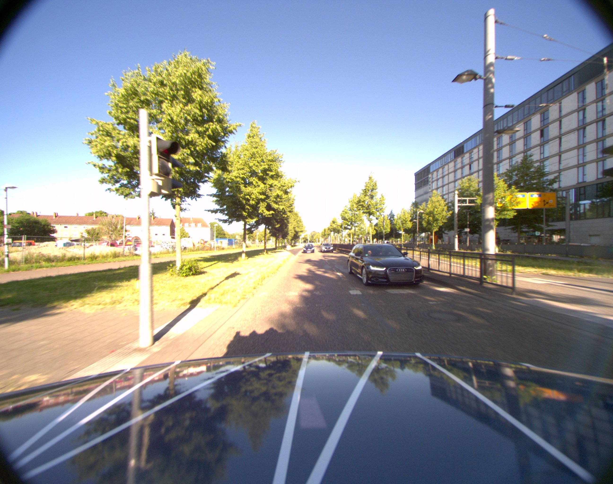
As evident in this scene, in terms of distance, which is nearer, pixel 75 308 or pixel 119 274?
pixel 75 308

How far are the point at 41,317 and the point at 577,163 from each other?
58198mm

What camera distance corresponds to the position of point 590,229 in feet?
105

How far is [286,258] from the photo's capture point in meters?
21.5

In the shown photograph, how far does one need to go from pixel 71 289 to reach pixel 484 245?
14.3 m

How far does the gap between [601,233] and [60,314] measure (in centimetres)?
5464

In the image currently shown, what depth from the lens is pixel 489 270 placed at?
6.74 meters

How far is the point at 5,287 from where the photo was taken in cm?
811

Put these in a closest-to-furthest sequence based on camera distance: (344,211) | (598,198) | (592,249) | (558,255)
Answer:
(592,249) → (558,255) → (344,211) → (598,198)

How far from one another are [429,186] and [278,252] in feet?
223

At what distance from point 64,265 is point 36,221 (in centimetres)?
8230

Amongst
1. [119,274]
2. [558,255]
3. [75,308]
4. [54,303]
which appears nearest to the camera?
[75,308]

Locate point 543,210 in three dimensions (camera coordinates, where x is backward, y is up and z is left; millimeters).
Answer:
(-27681, 4365, -30292)

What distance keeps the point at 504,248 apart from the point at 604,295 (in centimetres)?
1709

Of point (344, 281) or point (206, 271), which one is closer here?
point (344, 281)

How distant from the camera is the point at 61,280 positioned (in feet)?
31.0

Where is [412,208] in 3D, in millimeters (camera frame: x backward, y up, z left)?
(-59042, 9807, -28789)

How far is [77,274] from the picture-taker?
1188 centimetres

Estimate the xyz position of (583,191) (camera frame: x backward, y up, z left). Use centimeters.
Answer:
(-3288, 814, -4217)

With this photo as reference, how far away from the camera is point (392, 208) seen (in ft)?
259

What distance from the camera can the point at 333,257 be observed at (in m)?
22.5

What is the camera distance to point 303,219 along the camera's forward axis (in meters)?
76.6

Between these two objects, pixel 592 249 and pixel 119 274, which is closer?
pixel 119 274
